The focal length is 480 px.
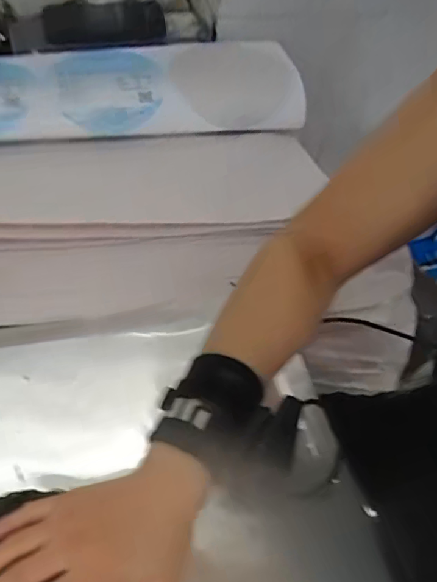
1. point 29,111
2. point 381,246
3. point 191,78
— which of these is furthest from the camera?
point 191,78

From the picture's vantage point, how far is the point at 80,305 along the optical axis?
1.622 ft

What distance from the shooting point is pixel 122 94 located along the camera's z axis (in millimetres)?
646

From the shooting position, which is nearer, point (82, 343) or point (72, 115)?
point (82, 343)

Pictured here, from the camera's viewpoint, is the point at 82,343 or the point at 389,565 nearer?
the point at 389,565

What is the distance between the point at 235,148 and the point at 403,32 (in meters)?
0.381

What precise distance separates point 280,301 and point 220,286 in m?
0.168

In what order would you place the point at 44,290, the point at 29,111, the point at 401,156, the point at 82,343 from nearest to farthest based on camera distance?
1. the point at 401,156
2. the point at 82,343
3. the point at 44,290
4. the point at 29,111

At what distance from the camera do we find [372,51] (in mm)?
896

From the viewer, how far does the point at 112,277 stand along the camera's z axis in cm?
51.6

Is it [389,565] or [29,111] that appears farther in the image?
[29,111]

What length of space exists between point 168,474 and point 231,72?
0.555m

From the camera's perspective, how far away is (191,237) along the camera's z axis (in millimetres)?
554

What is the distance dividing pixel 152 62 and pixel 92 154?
163mm

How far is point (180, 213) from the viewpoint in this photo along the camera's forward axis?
0.678 metres

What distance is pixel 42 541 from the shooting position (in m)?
0.286

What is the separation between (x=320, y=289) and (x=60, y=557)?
0.912ft

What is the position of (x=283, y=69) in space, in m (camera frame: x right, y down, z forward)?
(0.073, -0.273, 0.713)

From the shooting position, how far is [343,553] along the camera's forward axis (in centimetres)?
37.1

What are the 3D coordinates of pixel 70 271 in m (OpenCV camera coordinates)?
(-0.160, -0.018, 0.509)

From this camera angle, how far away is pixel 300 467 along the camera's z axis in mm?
395

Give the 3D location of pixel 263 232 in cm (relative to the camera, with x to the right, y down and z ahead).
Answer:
(4.4, -5.7, 57.2)

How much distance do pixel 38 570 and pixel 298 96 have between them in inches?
25.38
